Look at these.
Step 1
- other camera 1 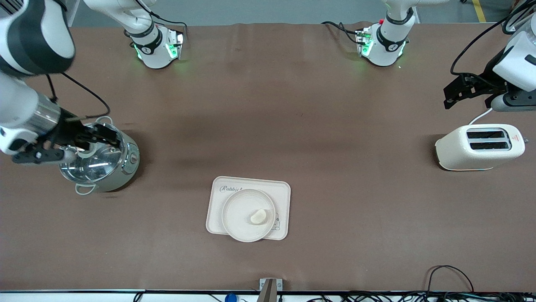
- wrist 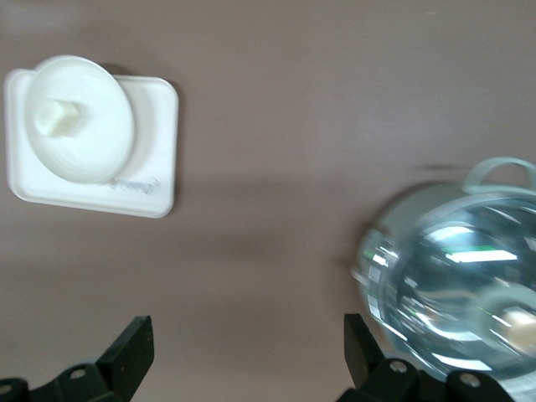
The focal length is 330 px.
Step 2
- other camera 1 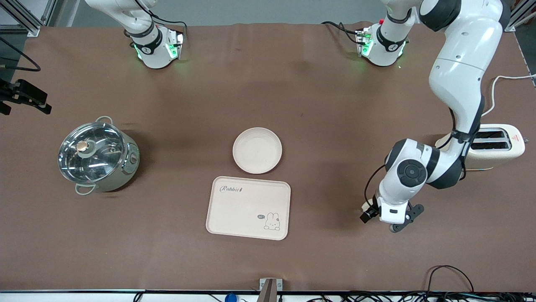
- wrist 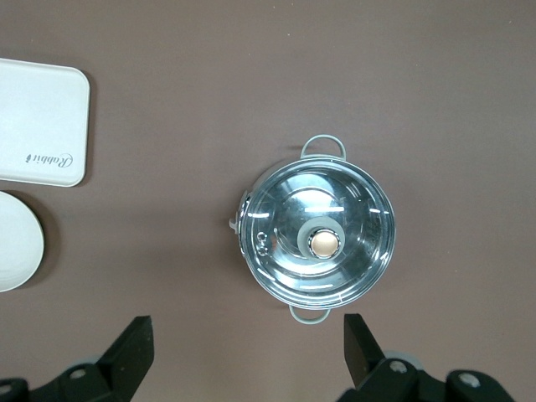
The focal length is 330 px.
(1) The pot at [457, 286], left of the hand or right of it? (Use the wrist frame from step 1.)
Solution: Right.
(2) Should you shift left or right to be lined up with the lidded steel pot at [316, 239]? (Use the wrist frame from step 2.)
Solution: Right.
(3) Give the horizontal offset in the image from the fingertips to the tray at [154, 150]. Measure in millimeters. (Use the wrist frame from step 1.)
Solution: Left 174 millimeters.
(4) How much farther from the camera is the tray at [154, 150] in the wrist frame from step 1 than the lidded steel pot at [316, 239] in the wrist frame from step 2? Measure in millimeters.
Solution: 71 millimeters.
